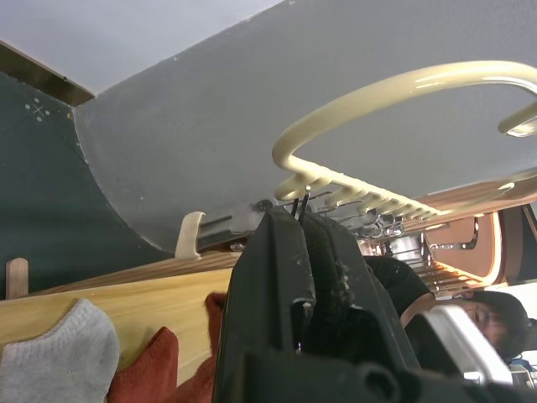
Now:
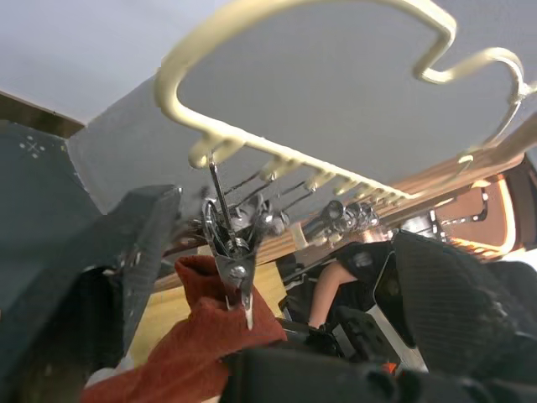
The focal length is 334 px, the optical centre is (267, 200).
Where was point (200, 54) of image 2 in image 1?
moved
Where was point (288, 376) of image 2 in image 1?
on the gripper
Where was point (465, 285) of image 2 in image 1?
on the gripper
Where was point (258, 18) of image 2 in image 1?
moved
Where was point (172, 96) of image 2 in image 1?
moved
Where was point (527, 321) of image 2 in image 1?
on the gripper
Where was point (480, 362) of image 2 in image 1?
on the gripper
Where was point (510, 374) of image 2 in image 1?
on the gripper
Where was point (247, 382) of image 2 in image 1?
on the gripper
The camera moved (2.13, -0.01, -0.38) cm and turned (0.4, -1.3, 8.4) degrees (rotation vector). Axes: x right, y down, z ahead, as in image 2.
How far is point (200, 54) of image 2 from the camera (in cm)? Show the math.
Same point in image 1: it moved, so can't triangulate
Depth ≈ 11.3 cm
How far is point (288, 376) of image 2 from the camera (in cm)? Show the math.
Same point in image 1: it moves with the camera, so can't triangulate
Depth ≈ 4.1 cm
